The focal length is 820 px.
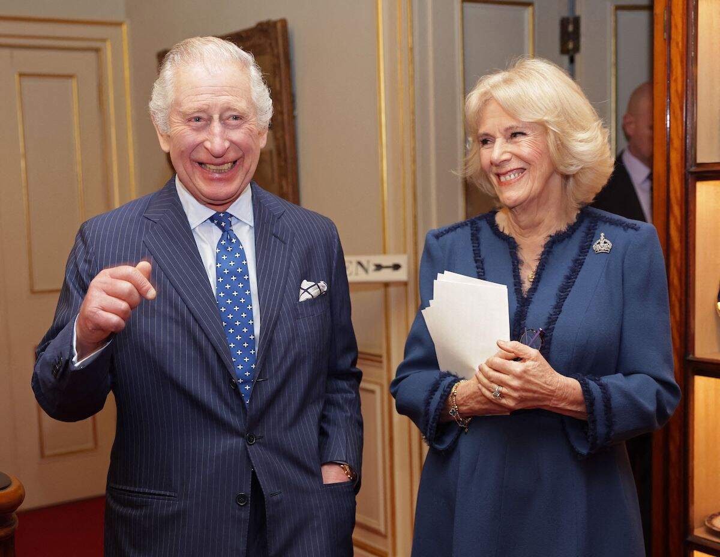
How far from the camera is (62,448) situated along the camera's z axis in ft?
17.5

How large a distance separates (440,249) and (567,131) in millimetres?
424

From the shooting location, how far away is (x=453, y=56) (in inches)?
143

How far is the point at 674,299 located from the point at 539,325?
804 millimetres

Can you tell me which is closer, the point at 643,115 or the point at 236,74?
the point at 236,74

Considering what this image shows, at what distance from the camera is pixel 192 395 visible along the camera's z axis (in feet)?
5.76

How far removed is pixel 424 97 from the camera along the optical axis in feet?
11.8

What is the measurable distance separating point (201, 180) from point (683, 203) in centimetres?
147

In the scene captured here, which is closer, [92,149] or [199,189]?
[199,189]

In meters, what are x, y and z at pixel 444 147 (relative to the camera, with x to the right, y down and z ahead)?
(0.38, -0.58, 3.65)

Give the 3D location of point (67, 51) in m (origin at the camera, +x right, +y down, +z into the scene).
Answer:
(-1.88, -1.46, 5.26)

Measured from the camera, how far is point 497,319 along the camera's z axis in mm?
1812

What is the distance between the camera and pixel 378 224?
148 inches

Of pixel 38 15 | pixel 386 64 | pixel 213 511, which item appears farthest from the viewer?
pixel 38 15

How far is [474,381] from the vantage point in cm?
187

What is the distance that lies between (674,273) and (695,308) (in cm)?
12

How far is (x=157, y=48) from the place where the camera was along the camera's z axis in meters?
5.18

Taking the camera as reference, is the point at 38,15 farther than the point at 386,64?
Yes

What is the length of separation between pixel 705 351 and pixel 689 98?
76 centimetres

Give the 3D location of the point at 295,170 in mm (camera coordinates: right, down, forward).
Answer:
(-333, -556, 4227)

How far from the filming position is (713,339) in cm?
249

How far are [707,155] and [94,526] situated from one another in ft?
13.5

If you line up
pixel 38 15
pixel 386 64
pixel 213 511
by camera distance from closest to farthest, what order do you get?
1. pixel 213 511
2. pixel 386 64
3. pixel 38 15
